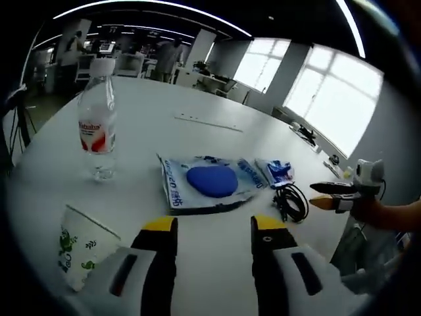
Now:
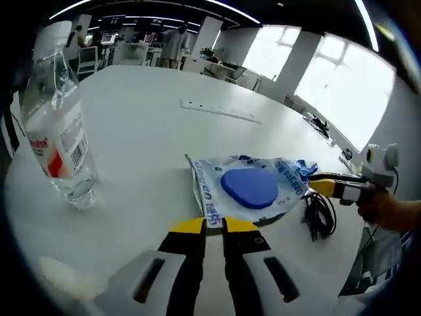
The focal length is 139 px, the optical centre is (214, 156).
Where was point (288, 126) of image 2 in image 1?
[270, 134]
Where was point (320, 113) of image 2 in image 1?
[308, 123]
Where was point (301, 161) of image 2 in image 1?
[277, 161]
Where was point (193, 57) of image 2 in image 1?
[186, 70]
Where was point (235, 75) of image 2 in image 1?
[226, 88]
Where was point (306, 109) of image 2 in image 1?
[294, 120]
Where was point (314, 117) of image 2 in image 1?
[300, 127]
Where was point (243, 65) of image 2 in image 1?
[234, 78]
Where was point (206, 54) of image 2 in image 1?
[199, 67]
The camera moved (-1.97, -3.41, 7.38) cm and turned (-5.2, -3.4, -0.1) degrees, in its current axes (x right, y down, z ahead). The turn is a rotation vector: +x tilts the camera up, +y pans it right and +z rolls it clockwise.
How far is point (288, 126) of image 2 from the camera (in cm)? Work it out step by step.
In image 1: (270, 134)
Lens distortion: too large to triangulate
Depth ≈ 61.2 cm
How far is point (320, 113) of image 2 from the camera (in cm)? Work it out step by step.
In image 1: (308, 123)
Lens distortion: too large to triangulate
Depth ≈ 187.3 cm
